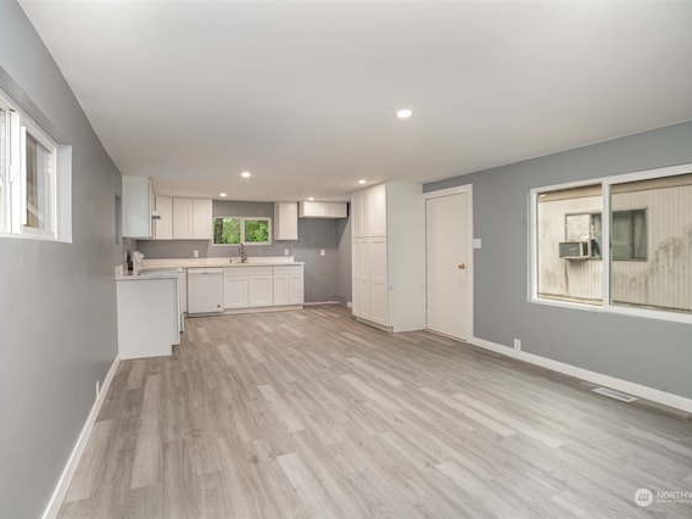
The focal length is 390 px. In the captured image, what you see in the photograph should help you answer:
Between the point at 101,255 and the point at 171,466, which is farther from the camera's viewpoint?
the point at 101,255

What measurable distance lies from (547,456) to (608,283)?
2018 mm

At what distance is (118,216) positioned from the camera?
198 inches

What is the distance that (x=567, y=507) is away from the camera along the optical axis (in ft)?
6.47

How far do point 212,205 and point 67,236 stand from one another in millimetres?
5614

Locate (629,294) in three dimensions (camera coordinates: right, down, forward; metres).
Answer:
(2.58, 0.32, 3.60)

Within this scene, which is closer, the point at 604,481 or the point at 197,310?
the point at 604,481

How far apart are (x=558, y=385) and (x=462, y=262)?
82.9 inches

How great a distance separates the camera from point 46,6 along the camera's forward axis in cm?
157

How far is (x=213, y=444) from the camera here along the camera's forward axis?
2.56 metres

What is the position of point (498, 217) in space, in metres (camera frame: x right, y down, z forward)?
(1.88, -0.52, 4.82)

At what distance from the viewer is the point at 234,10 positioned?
161 cm

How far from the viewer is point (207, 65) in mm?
2088

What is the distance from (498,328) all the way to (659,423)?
1.99m

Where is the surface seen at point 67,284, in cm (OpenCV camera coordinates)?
(-167, 15, 227)

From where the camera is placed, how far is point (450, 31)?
1807mm

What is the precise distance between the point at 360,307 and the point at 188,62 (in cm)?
515

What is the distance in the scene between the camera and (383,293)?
6.02 m

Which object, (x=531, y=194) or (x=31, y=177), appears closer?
(x=31, y=177)

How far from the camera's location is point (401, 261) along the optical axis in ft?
19.5

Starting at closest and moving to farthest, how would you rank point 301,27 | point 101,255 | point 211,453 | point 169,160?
point 301,27, point 211,453, point 101,255, point 169,160

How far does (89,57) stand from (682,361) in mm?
4602

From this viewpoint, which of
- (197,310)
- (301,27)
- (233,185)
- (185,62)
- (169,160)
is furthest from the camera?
(197,310)
